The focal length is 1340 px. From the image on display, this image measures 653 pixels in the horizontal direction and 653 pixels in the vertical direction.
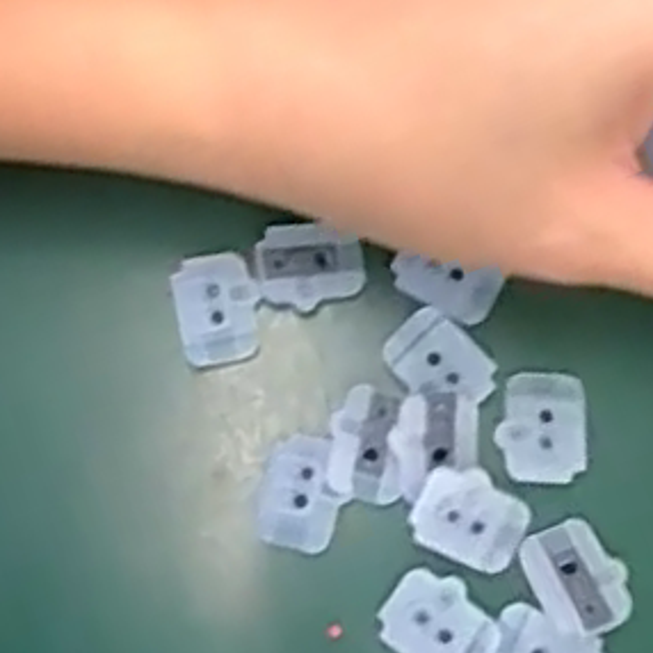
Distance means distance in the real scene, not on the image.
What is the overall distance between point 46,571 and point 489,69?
0.138m

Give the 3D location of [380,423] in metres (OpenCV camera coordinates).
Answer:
(0.011, 0.019, 0.263)

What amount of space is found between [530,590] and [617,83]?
10.5 cm

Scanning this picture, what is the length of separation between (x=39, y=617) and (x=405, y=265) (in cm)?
10.1

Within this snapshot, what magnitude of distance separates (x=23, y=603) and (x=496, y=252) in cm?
12.2

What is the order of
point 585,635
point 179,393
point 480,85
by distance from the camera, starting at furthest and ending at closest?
point 179,393 → point 585,635 → point 480,85

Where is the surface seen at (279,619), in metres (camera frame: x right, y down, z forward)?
(-0.009, 0.058, 0.274)

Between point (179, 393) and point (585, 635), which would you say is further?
point (179, 393)

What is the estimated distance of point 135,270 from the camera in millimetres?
288

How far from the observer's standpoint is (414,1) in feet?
0.703

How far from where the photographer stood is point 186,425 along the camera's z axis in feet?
0.924

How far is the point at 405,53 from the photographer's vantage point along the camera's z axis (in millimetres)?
213

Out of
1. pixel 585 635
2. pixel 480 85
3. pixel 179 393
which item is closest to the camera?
pixel 480 85

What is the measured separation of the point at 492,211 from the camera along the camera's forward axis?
0.221m

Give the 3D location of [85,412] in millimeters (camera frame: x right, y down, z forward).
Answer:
(-50, 18, 282)

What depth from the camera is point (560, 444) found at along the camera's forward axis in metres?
0.264

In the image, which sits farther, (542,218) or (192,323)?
(192,323)

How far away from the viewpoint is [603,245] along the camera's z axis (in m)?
0.222

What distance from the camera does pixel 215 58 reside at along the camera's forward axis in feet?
0.724

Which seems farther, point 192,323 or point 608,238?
point 192,323

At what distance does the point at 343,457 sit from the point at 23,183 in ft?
0.299

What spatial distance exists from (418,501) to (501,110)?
0.085 metres

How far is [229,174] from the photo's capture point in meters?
0.232
